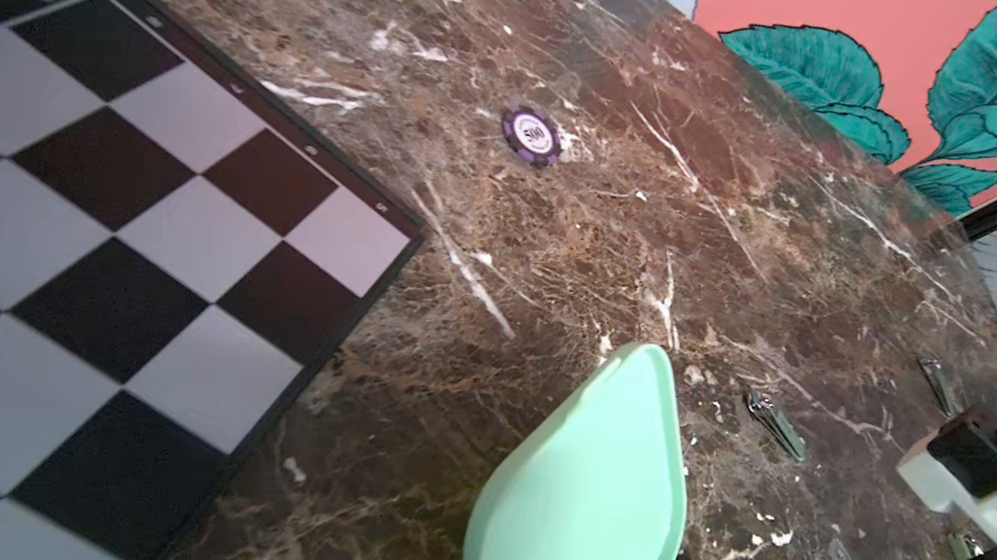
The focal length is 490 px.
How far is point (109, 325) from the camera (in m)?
0.136
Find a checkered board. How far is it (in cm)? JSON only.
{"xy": [129, 249], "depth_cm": 14.5}
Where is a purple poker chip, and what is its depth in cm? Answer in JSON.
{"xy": [531, 133], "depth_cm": 29.9}
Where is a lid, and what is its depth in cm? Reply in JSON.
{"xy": [575, 531], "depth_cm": 16.9}
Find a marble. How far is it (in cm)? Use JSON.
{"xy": [717, 234], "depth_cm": 37.5}
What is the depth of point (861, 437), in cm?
37.7
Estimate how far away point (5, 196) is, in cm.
13.4
